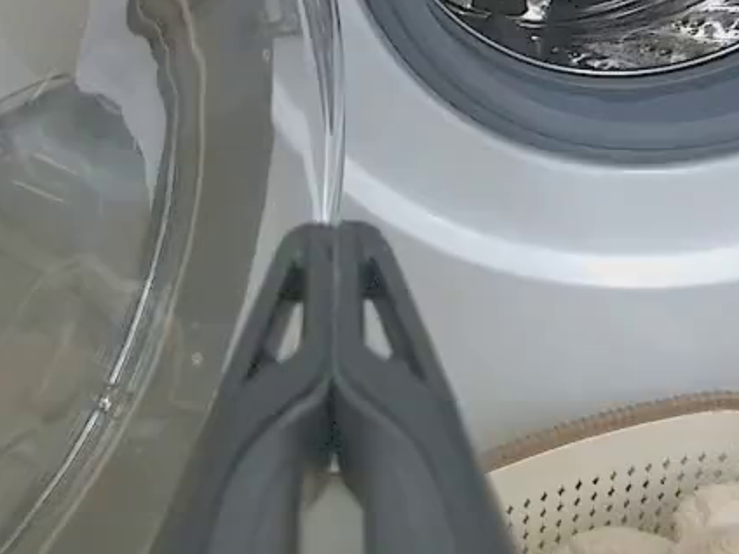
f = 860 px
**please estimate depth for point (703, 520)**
55.1 centimetres

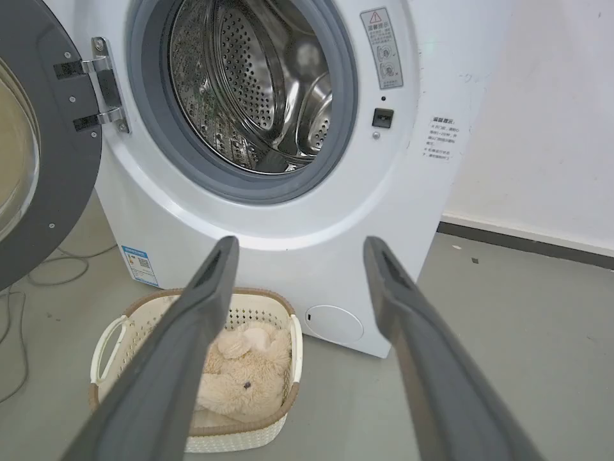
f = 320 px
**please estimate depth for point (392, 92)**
35.9 centimetres

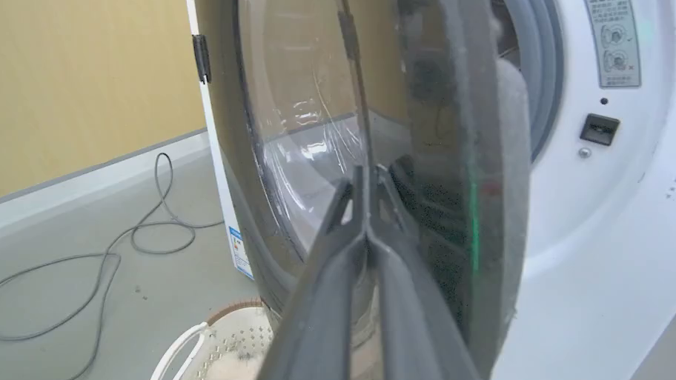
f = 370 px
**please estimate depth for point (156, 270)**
81.0 centimetres

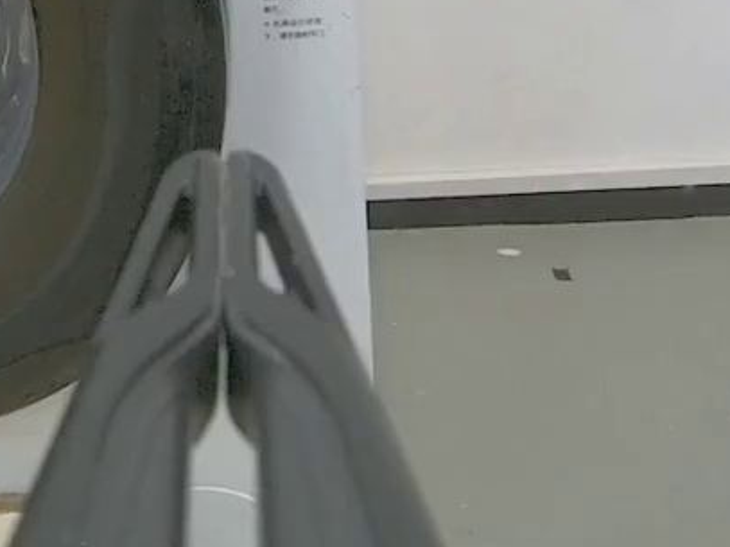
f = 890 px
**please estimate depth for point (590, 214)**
108.7 centimetres

